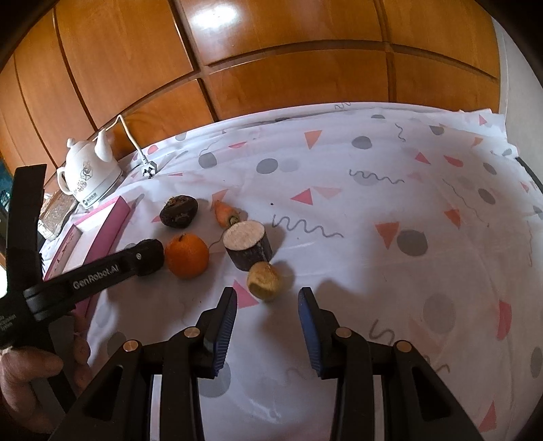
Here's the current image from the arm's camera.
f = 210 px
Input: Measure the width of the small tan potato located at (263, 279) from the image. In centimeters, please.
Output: 2.6 cm.
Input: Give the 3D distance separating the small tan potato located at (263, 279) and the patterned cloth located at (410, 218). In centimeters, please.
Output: 14.8 cm.
